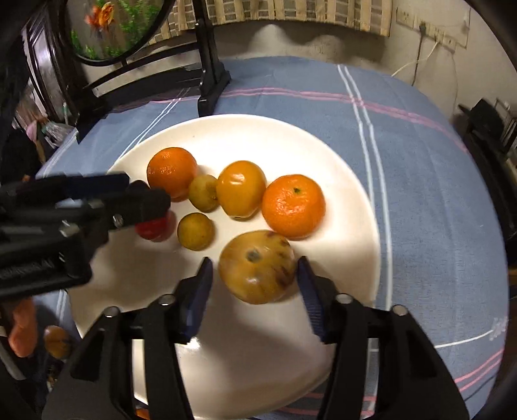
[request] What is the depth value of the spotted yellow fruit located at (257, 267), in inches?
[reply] Close to 3.9 inches.
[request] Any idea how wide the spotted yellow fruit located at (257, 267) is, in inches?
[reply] Close to 1.7 inches.
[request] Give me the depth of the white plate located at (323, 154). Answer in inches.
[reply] Close to 5.9 inches.
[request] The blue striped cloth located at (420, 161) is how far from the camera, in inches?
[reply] 6.3 inches, roughly.
